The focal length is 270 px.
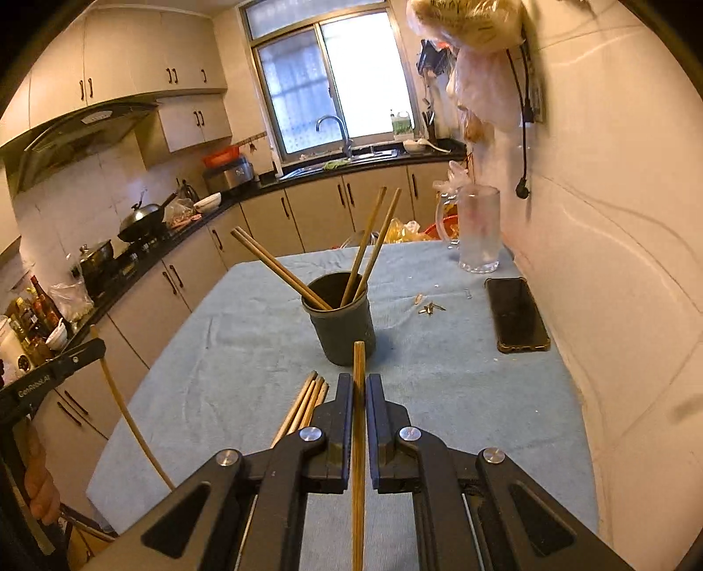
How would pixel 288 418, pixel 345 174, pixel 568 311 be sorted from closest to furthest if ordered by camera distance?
1. pixel 288 418
2. pixel 568 311
3. pixel 345 174

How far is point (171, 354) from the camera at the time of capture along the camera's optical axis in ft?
1.467

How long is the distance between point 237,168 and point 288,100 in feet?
2.721

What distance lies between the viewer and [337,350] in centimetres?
33.8

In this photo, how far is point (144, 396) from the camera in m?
0.358

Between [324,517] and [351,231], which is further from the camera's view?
[351,231]

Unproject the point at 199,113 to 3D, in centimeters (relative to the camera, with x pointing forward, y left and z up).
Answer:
(146.9, 111.3, 130.4)

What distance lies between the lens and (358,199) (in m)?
1.514

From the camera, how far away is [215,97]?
5.234ft

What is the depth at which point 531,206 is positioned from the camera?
0.566 m

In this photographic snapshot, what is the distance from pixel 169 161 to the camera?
1.554 m

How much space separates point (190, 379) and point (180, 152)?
5.896 feet

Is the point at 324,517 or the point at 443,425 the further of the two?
the point at 443,425

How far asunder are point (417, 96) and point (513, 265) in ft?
5.691

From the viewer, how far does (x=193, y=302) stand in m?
1.237

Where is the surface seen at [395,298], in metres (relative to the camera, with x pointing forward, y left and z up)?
(0.450, -0.073, -0.022)

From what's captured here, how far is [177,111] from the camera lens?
125.6cm

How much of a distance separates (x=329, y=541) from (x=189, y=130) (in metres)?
2.136

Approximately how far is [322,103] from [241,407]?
219.1cm

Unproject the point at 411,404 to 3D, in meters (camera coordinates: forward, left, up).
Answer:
(0.280, -0.068, -0.134)

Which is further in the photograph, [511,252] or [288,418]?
[511,252]

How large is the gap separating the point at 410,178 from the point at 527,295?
1.179 metres

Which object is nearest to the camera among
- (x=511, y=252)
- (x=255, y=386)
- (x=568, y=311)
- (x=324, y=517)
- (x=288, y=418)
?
(x=324, y=517)
